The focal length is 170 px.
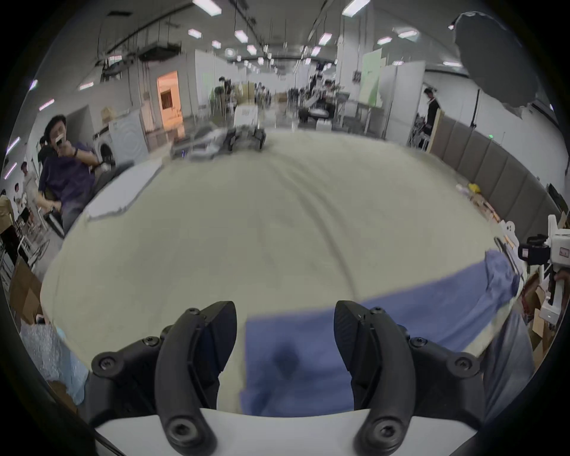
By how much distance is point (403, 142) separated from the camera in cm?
218.8

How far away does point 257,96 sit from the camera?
4681 mm

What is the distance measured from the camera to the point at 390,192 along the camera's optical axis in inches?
16.20

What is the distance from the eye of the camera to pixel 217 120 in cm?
410.3

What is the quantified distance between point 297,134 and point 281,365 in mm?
915

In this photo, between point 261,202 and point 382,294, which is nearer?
point 382,294

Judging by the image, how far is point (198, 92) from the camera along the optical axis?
4153mm

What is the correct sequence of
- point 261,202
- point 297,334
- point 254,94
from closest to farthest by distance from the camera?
1. point 297,334
2. point 261,202
3. point 254,94

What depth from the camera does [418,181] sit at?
0.497 m

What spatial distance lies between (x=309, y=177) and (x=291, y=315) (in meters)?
0.352

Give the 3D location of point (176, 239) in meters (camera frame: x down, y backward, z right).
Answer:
(0.020, -0.270, -0.202)

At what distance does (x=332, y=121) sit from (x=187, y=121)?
503.9cm

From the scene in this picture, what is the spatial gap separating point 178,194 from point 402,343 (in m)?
0.482

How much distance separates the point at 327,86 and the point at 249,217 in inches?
173.04

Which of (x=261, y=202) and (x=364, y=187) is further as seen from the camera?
(x=364, y=187)

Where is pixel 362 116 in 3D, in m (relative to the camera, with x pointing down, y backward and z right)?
(-2.996, -3.556, 2.070)

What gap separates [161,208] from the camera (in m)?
0.336

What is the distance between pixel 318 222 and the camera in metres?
0.313

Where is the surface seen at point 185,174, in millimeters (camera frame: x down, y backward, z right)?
(-171, -457, -315)

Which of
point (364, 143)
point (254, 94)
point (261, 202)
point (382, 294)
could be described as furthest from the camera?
point (254, 94)

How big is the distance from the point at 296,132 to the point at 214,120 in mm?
4936

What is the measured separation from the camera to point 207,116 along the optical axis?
4655 mm

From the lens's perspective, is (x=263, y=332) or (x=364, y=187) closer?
(x=263, y=332)
